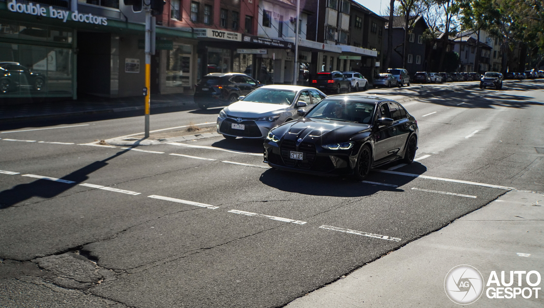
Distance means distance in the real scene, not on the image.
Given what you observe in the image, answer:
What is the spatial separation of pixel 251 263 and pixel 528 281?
8.76 ft

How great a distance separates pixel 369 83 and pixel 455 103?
30.3m

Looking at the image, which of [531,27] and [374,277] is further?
[531,27]

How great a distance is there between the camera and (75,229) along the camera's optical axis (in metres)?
5.57

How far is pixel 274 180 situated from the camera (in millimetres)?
8648

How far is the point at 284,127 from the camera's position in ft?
30.5

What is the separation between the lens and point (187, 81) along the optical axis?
3189cm

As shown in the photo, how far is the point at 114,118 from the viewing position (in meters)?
17.5

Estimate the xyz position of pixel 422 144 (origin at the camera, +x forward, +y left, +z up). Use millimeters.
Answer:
(14336, -4521, 299)

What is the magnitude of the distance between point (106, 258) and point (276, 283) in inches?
68.7

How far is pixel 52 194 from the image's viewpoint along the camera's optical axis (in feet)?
23.2

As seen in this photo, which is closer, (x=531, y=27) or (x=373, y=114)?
(x=373, y=114)

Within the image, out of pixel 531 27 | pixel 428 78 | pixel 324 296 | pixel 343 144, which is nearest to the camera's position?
pixel 324 296

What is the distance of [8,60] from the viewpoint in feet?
65.8

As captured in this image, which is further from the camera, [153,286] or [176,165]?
[176,165]

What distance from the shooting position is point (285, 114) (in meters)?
12.6

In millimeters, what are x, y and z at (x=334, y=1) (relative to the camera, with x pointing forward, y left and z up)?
(54656, -7118, 17457)

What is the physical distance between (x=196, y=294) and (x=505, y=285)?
2.86m

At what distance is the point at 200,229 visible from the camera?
576cm

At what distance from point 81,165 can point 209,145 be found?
3.72m

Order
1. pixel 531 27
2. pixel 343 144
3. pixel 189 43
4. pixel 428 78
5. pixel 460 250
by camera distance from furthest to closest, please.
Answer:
pixel 428 78
pixel 531 27
pixel 189 43
pixel 343 144
pixel 460 250

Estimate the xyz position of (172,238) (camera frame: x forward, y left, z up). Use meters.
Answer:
(5.42, 1.13, -0.95)

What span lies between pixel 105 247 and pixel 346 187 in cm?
454
